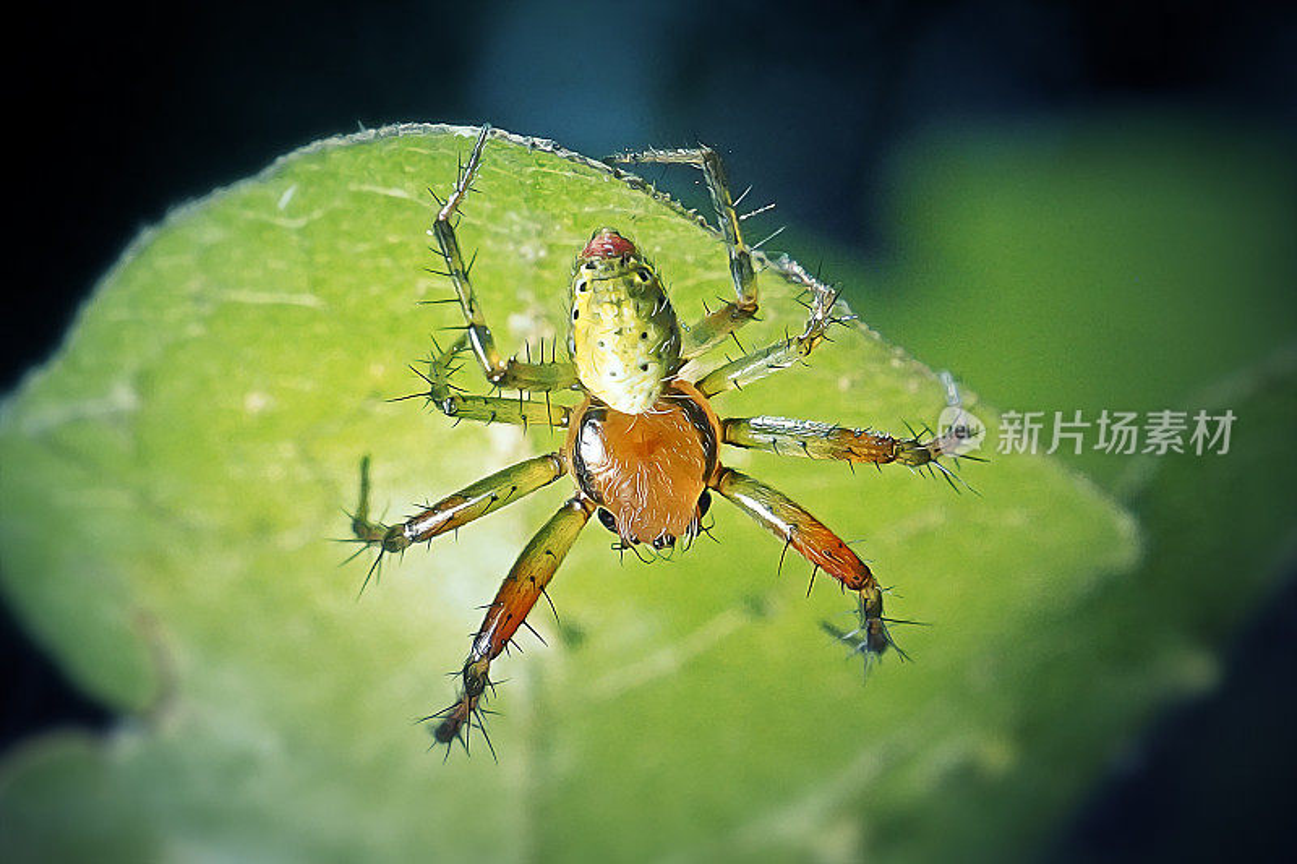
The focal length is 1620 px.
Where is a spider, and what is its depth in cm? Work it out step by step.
Location: (634, 428)
Opposite edges: (357, 506), (955, 438)
Size in pixels = √((955 - 357)² + (506 - 438)²) = 602 px
Real size ≈ 1.4 cm
Distance = focal length × real size / size in pixels = 1620 × 1.4 / 602 = 3.8 cm
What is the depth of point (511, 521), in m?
0.038
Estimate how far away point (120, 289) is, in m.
0.037
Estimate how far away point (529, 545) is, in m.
0.038
